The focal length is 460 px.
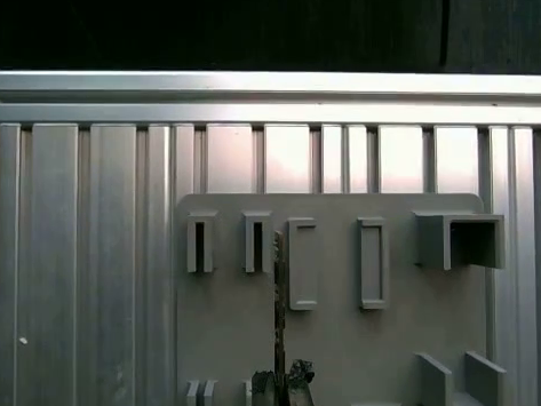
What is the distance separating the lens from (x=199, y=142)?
1.018 feet

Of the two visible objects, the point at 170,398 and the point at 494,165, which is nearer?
the point at 170,398

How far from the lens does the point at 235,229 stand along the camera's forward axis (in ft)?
0.989

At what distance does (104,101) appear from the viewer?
1.007ft

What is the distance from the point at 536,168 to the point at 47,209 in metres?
0.342

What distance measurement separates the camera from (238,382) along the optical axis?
299 millimetres

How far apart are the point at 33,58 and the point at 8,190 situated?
0.959m

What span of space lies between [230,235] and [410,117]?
14.9 cm

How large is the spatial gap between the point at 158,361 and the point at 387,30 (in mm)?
1083

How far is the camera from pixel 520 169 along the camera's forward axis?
0.325m

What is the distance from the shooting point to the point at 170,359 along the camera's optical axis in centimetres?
30.1

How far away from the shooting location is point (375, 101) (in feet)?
1.054

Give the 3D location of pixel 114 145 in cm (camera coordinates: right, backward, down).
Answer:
(-10.6, -30.3, -3.9)

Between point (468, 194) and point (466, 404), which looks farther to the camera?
point (468, 194)

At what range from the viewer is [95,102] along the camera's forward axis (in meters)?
0.306

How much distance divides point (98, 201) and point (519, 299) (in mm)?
297

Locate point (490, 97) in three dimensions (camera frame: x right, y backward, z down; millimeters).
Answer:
(155, -327, -75)

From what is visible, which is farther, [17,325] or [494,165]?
[494,165]

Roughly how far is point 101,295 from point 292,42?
97.5 cm

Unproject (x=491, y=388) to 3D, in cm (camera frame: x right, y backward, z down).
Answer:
(13.4, -28.1, 11.3)

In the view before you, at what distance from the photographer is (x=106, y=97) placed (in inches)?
12.06
